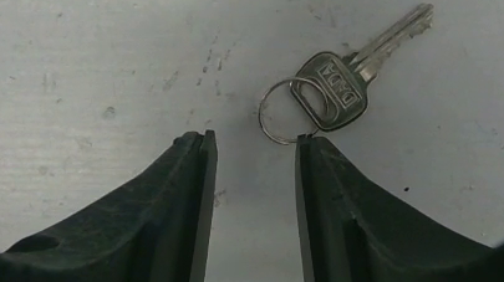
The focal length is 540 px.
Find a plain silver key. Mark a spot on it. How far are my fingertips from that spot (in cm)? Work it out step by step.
Where the fingertips would meet: at (253, 143), depth ~ 14.9 cm
Plain silver key: at (344, 75), depth ~ 17.8 cm
Ahead = object depth - fingertip depth = 17.8 - 14.9 = 2.9 cm
Right of the fingertips ~ 2.9 cm
Down from the fingertips ~ -1.9 cm
Straight-line distance = sqrt(ahead**2 + right**2 + down**2) = sqrt(2.9**2 + 2.9**2 + (-1.9)**2) = 4.5 cm
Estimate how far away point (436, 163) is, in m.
0.187
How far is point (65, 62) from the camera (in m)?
0.171
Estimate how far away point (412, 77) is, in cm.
18.1
